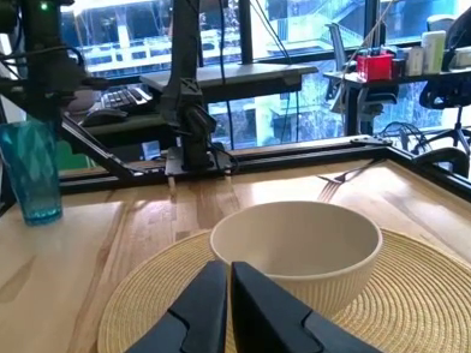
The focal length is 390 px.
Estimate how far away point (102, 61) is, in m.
3.31
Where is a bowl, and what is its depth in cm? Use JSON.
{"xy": [309, 243], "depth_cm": 39.3}
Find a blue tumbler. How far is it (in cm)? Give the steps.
Pixel: (25, 137)
Edge pixels: (22, 121), (42, 224)
Size in pixels = sqrt((42 - 22)^2 + (224 - 121)^2) = 105 px
True size: about 16.6 cm
Depth = focal length * true size / size in pixels = 390 * 16.6 / 105 = 61.7 cm
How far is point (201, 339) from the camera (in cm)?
6.4
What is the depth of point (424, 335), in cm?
31.8
